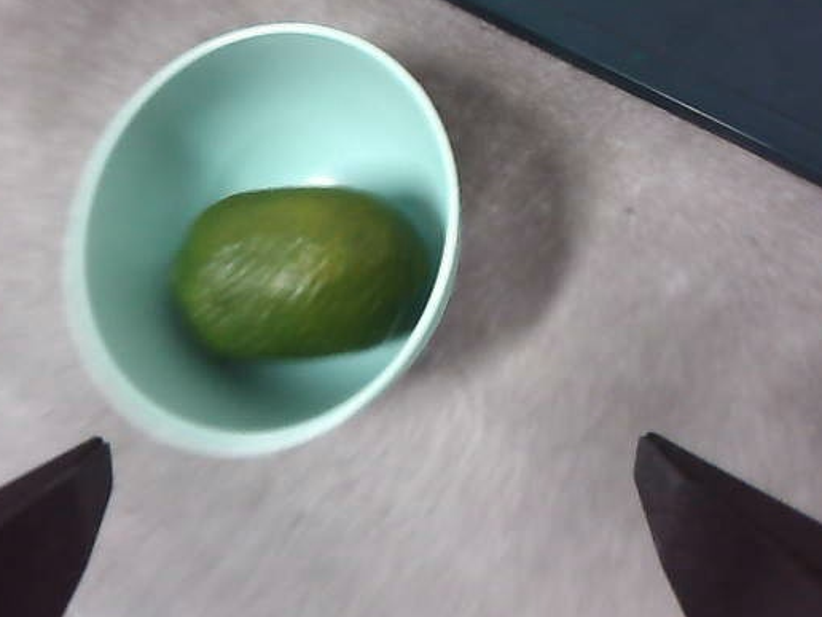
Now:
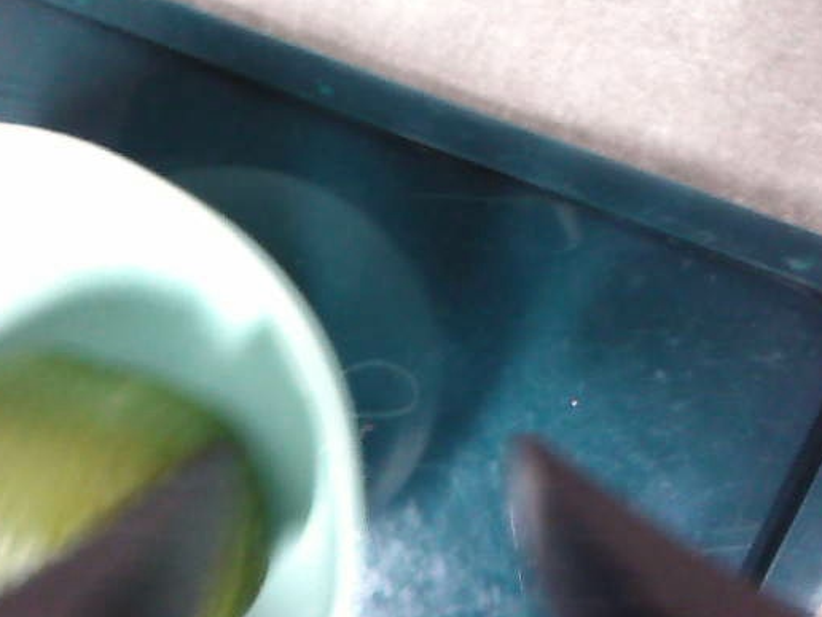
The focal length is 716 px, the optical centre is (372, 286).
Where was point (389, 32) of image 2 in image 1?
out of view
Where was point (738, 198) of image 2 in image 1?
out of view
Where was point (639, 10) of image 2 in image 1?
out of view
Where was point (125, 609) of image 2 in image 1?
on the gripper
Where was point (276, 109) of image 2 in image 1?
out of view
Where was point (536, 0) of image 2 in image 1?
out of view
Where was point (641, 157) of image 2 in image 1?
out of view
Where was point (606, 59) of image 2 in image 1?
out of view
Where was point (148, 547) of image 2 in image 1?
on the gripper
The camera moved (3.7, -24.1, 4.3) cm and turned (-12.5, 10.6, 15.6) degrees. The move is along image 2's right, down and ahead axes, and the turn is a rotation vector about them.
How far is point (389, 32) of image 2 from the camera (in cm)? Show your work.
Match in image 1: out of view, so can't triangulate
Depth by eye ≈ 14.7 cm
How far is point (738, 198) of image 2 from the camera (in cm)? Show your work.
Match in image 1: out of view, so can't triangulate
Depth by eye ≈ 14.0 cm
